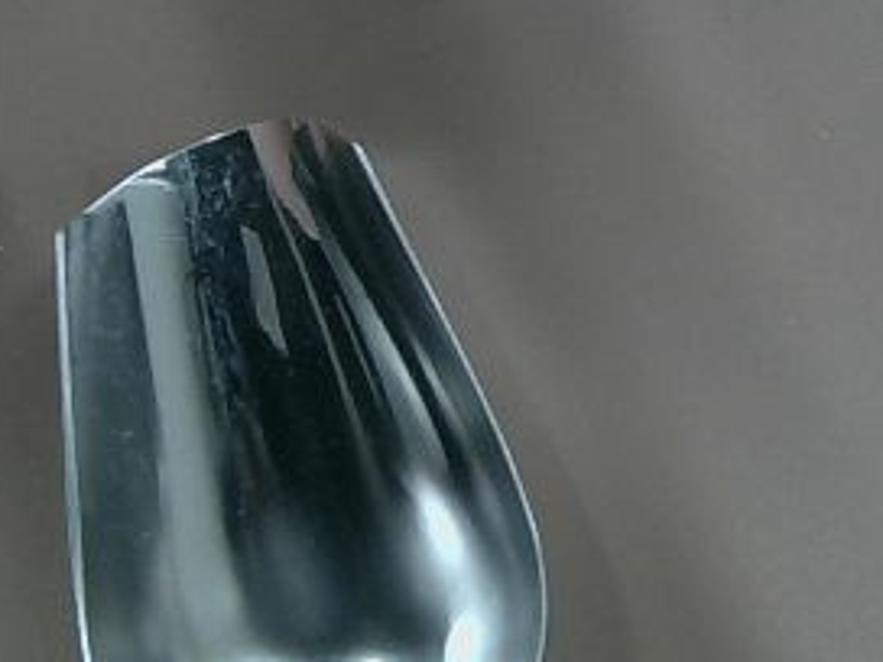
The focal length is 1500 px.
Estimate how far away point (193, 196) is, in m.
0.313
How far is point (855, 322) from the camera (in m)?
0.310
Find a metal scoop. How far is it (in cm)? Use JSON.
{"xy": [303, 540], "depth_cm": 30.4}
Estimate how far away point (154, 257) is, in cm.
31.1
